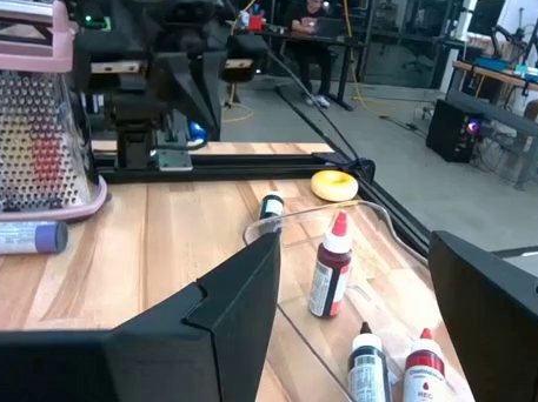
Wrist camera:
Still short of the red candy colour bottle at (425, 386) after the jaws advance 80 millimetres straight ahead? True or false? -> true
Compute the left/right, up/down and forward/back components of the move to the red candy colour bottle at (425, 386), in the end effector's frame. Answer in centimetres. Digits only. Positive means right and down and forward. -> +7.1, +20.9, +14.4
